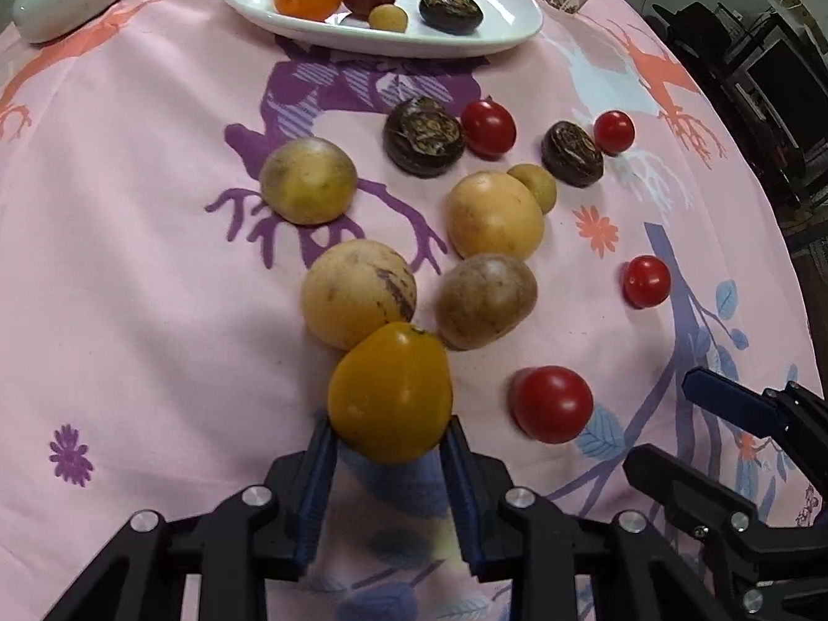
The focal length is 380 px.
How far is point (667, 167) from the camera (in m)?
0.225
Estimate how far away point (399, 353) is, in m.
0.105
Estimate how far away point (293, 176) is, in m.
0.140
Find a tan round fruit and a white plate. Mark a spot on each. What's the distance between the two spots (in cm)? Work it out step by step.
Tan round fruit: at (360, 288), depth: about 12.0 cm
White plate: at (516, 13), depth: about 22.7 cm
Offset across the image: about 27.9 cm
Depth offset = 22.7 - 12.0 = 10.7 cm
Straight-line distance = sqrt(offset across the image^2 + depth offset^2) = sqrt(27.9^2 + 10.7^2) = 29.9 cm
